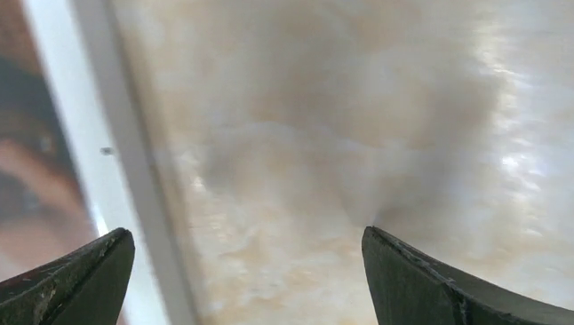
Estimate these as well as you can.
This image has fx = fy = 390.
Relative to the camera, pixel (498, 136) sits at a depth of thirteen centimetres.
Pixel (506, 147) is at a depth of thirteen centimetres.
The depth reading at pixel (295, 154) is fifteen centimetres.
